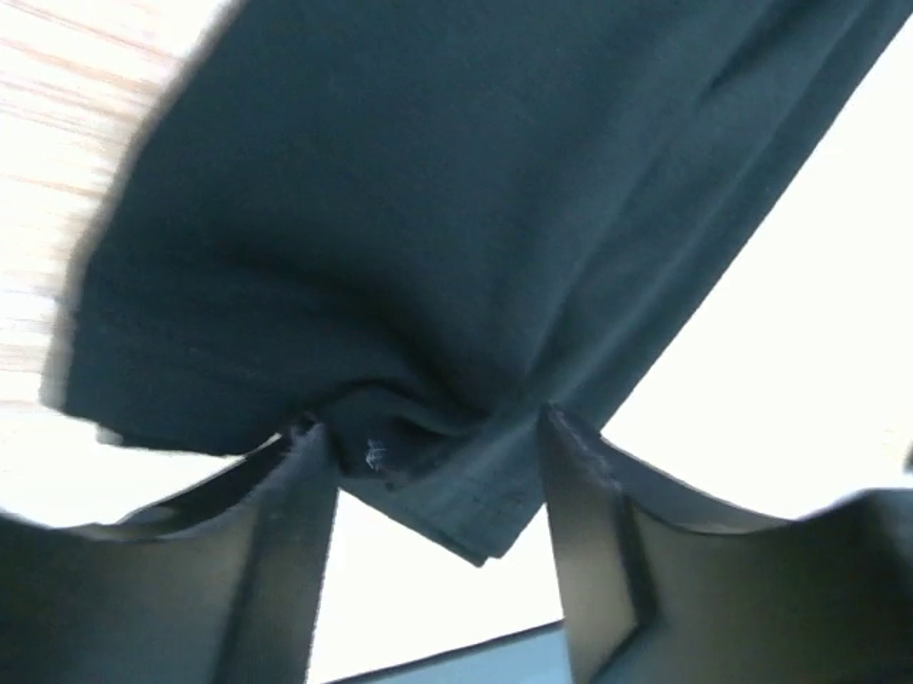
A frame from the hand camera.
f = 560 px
Robot self-check: advance 1 cm in gripper direction; still short of the black cloth at pixel <414, 221>? -> yes
